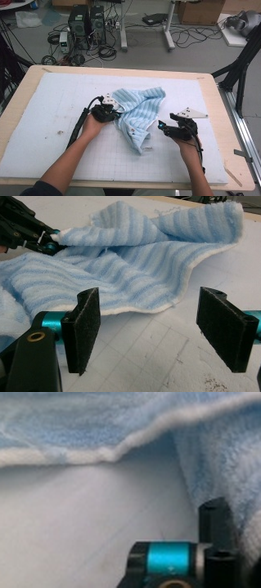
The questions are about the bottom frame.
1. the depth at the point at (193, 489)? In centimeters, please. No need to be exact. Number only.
11
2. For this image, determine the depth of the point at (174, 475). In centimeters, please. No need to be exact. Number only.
12
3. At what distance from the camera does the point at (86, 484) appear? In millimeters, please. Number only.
132
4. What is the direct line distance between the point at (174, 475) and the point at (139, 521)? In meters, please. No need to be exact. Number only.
0.02
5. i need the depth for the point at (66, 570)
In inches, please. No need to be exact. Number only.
5
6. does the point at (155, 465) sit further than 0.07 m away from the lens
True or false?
true
